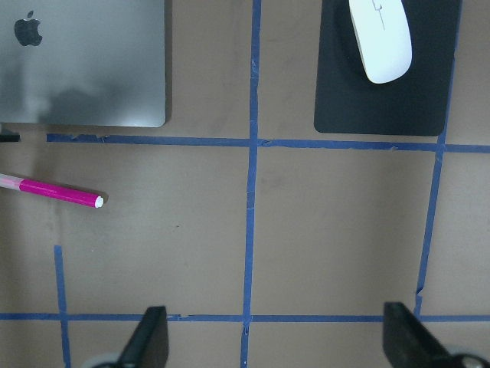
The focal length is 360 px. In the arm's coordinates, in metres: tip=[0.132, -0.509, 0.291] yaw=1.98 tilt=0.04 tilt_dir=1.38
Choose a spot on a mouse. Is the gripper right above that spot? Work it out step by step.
Mouse: at (380, 22)
Going straight down, the gripper lands at: (248, 198)
Error right in the picture ≈ 0.151 m
Error up in the picture ≈ 0.199 m
Picture right, in the arm's axes = (cos(yaw), sin(yaw)) = (cos(1.98), sin(1.98)) = (-0.398, 0.917)
Picture up, in the arm's axes = (-sin(yaw), cos(yaw)) = (-0.917, -0.398)
Move = error right × picture right + error up × picture up = 0.151 × (-0.398, 0.917) + 0.199 × (-0.917, -0.398) = (-0.243, 0.059) m
Target = tip + move = (0.132, -0.509) + (-0.243, 0.059) = (-0.111, -0.450) m
Length of the move = √((-0.243)² + 0.059²) = 0.250 m
Lined up (within 0.02 m)? 0.250 ≥ 0.02, so no
